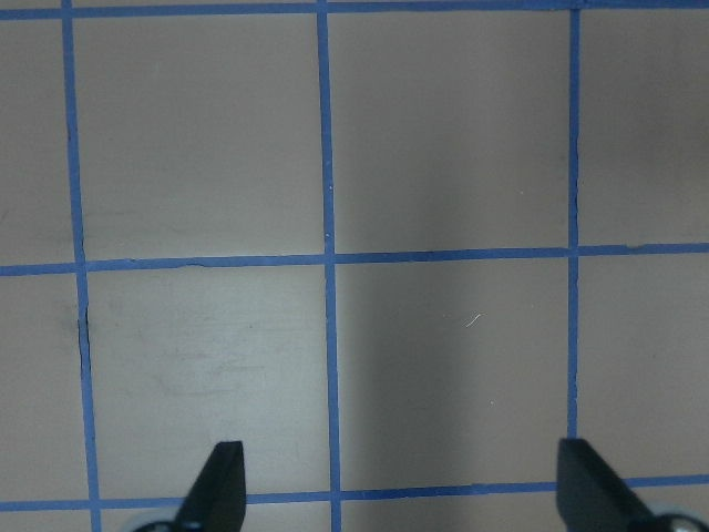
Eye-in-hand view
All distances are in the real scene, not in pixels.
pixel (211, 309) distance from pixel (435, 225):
23.5 centimetres
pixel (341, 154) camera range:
49.6 centimetres
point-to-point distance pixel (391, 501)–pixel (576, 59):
47.4 centimetres
